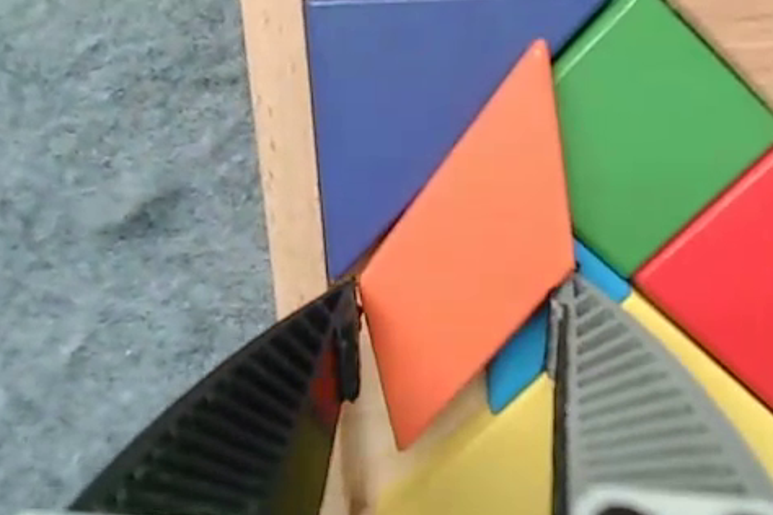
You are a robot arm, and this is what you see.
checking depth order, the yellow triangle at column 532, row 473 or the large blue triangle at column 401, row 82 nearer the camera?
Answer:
the large blue triangle
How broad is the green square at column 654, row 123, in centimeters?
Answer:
3.4 cm
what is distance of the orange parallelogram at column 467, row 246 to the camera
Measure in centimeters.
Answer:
11.8 cm
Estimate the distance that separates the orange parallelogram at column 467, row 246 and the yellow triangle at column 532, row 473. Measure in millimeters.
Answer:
48 mm
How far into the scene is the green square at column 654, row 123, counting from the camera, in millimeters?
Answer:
115 mm
